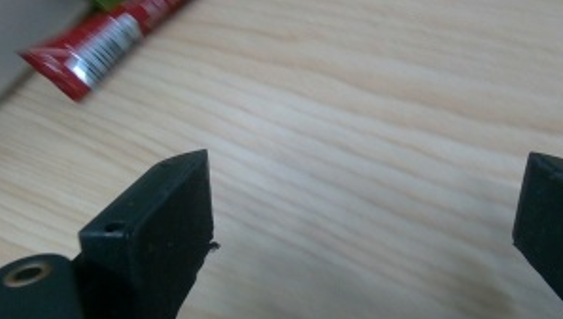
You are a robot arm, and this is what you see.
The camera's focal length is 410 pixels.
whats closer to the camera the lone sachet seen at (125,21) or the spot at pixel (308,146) the spot at pixel (308,146)
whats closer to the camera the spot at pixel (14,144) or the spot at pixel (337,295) the spot at pixel (337,295)
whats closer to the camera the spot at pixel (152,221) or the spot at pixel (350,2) the spot at pixel (152,221)
